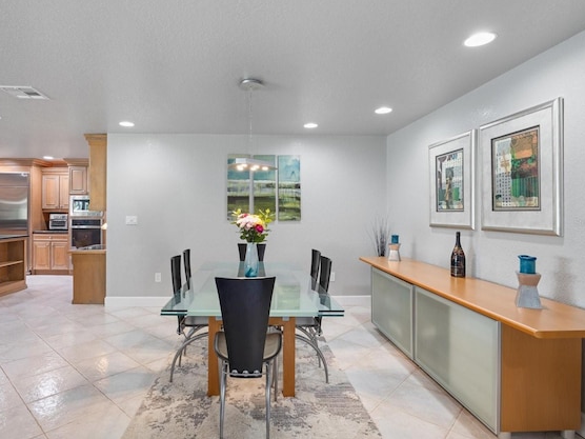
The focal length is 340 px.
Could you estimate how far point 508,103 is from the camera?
270 centimetres

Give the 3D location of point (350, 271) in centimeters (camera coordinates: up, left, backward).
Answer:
(-74, -83, -500)

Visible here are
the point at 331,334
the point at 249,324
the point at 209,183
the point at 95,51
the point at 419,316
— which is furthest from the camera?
the point at 209,183

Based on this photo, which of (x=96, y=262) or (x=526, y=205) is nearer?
(x=526, y=205)

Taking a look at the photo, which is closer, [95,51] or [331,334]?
[95,51]

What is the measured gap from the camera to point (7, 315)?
4.40 m

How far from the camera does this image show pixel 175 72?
2.70m

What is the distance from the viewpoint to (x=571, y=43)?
221 centimetres

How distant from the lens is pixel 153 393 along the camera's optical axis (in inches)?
97.9

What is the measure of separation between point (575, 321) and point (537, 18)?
1.67 metres

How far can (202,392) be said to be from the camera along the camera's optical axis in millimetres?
2531

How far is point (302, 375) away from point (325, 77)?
8.07 ft

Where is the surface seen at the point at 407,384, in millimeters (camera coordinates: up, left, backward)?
(-1299, -900, -2736)

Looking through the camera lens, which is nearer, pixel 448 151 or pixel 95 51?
pixel 95 51

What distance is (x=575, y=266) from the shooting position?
217 centimetres

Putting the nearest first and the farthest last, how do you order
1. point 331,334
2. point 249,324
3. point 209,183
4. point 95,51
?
point 249,324 → point 95,51 → point 331,334 → point 209,183

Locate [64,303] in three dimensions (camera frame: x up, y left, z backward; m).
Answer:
(-1.26, 3.41, -4.98)

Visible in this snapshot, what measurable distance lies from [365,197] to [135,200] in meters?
3.28

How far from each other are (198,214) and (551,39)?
13.4ft

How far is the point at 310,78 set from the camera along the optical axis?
287 centimetres

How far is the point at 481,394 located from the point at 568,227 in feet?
3.81

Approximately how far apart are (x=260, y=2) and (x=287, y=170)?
3121 millimetres

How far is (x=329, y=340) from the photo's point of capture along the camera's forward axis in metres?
3.66
